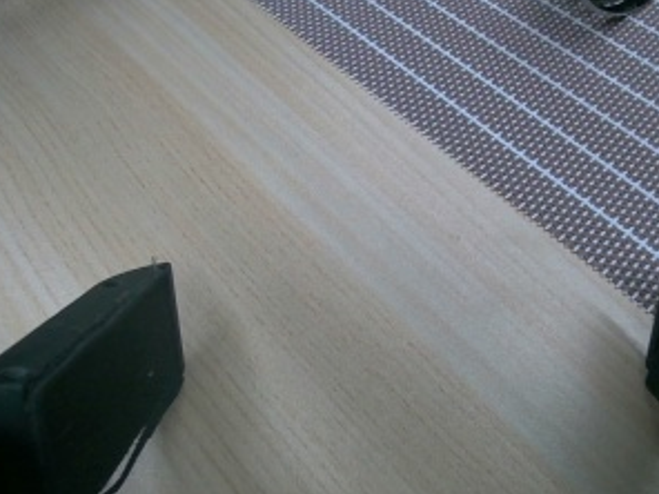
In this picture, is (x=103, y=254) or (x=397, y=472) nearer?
(x=397, y=472)

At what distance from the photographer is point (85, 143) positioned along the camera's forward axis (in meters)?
0.13

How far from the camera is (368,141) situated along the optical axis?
121 millimetres

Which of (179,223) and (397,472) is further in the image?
(179,223)

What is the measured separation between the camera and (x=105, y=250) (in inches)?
4.44

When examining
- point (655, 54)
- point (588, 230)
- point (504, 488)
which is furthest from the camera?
point (655, 54)

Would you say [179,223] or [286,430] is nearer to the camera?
[286,430]

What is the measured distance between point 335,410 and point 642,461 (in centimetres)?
5.7

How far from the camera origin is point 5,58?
0.471 feet

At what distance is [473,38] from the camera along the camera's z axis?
13.4cm

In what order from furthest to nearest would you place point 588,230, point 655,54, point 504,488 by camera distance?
point 655,54 > point 588,230 > point 504,488

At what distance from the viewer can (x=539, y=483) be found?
0.08m

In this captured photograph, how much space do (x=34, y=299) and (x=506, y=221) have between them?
105 millimetres

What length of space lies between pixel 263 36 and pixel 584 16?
94 millimetres

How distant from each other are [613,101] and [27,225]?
0.15 metres

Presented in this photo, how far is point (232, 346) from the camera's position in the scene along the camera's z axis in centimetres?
10.0

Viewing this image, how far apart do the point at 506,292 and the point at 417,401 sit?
0.03m

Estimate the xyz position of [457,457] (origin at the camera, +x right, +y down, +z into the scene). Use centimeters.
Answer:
(2.4, 3.9, 8.7)

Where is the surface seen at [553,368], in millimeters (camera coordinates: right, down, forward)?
(44, 24, 92)

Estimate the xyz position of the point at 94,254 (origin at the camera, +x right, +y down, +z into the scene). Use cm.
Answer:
(-5.2, 0.2, 11.2)

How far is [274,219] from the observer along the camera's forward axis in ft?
0.37

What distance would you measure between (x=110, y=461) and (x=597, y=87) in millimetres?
135

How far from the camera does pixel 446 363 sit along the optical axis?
0.10 metres
